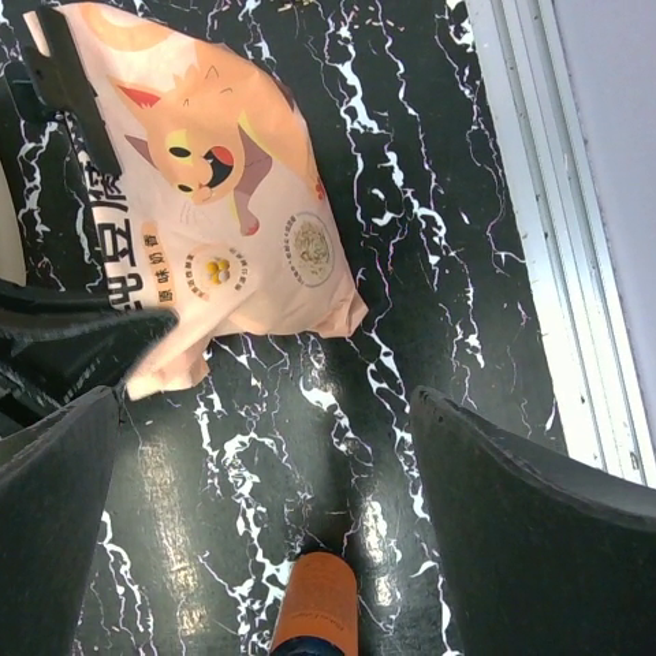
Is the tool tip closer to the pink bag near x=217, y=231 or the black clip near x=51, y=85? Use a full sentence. Of the pink bag near x=217, y=231 and the black clip near x=51, y=85, the manipulator's fingertips sit nearer to the pink bag.
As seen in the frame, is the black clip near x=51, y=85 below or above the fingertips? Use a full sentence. The black clip near x=51, y=85 appears above the fingertips in the frame.
